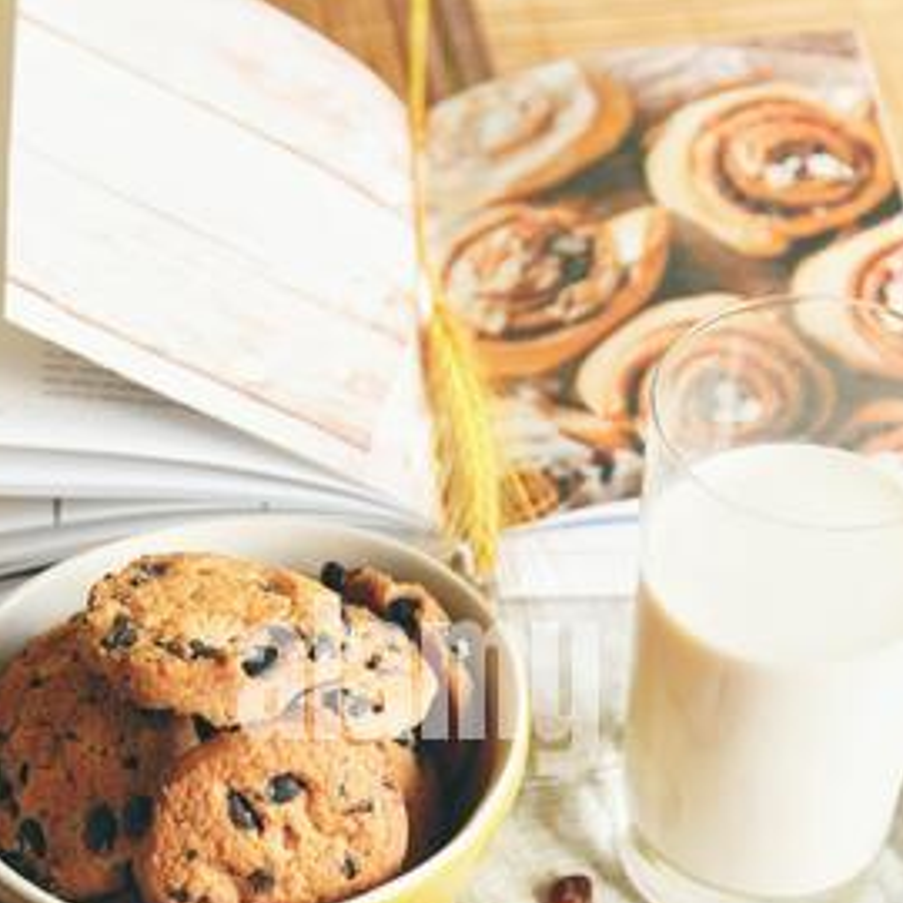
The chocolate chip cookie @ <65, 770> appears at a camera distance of 74.0 centimetres.
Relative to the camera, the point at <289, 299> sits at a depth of 87.4 centimetres.
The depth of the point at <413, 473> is 86.8 centimetres.
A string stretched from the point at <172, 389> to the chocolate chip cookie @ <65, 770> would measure 13.3 centimetres.
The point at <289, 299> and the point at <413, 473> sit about 5.9 centimetres from each other.
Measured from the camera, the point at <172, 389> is 82.8 centimetres away.
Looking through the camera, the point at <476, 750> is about 77.3 centimetres away.
